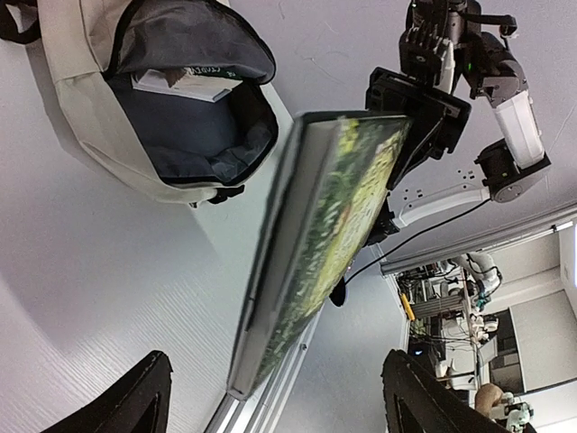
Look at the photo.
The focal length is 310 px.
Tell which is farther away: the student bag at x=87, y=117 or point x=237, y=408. point x=237, y=408
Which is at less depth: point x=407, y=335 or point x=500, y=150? point x=500, y=150
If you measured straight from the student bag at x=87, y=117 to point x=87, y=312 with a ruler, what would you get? 189 millimetres
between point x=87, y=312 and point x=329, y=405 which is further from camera point x=329, y=405
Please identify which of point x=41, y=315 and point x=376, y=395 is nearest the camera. point x=41, y=315
